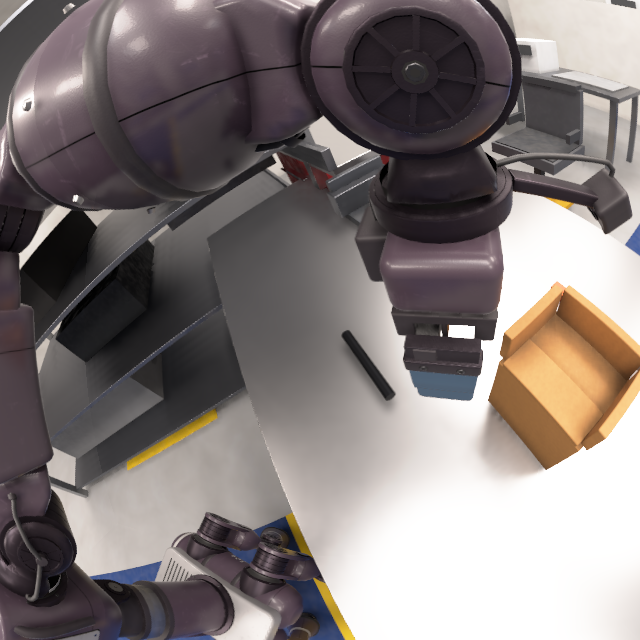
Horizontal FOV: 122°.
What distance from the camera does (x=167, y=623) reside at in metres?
0.338

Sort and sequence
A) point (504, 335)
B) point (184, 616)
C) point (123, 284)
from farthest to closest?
point (123, 284), point (184, 616), point (504, 335)

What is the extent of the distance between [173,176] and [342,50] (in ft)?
0.245

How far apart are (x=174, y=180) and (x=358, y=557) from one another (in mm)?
478

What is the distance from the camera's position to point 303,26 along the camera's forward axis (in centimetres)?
6.3

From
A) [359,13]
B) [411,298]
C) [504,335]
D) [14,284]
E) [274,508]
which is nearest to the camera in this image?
[359,13]

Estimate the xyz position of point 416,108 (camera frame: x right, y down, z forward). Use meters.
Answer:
(0.028, -0.061, 0.069)

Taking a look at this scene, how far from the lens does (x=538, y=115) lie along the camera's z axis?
4.244 ft

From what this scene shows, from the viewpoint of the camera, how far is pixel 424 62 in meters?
0.055

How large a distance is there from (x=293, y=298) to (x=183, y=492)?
145.2 cm

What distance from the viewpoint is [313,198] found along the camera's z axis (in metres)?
1.011

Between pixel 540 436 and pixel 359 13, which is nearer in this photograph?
pixel 359 13

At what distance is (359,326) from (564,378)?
39.6 centimetres

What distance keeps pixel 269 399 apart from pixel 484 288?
519mm

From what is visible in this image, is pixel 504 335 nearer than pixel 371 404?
Yes

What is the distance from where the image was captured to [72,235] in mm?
1410

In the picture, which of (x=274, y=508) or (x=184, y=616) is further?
(x=274, y=508)

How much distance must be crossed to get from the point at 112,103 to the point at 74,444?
2.573m

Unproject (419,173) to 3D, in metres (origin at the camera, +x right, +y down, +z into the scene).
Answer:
(0.036, -0.053, 0.095)

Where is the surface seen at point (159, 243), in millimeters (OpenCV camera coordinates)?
(-1246, -594, 2054)

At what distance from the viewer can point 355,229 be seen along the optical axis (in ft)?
2.624

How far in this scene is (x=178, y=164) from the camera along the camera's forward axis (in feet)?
0.297

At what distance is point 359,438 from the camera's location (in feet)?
1.502
